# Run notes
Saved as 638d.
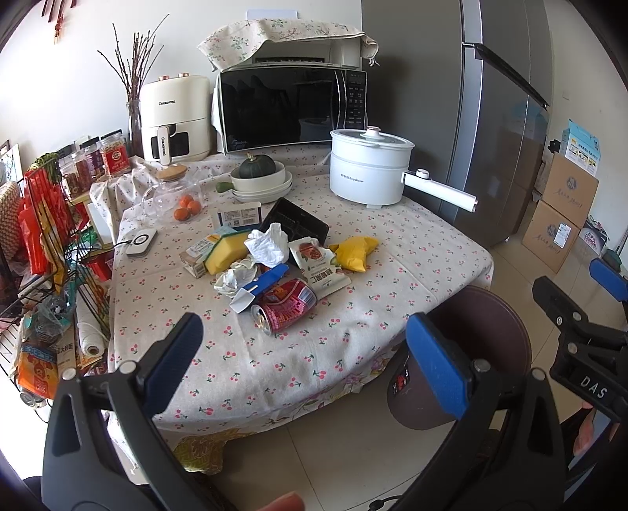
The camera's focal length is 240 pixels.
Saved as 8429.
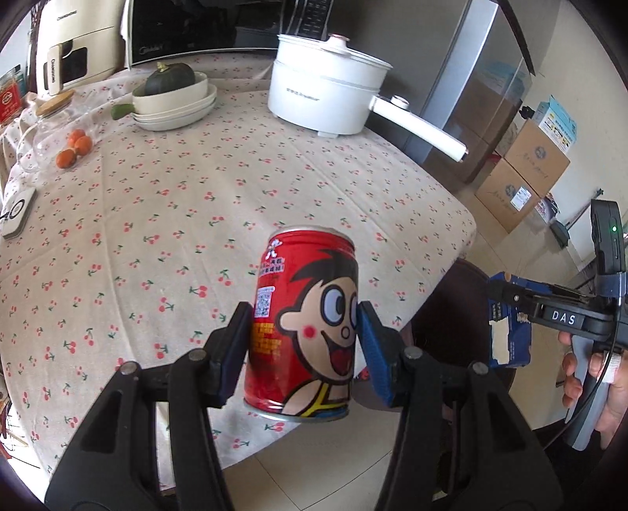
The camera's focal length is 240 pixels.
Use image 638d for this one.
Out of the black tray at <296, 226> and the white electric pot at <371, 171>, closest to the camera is the black tray.
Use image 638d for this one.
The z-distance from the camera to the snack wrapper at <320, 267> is 38.6 cm.
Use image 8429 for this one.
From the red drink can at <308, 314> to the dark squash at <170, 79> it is 44.3 cm.
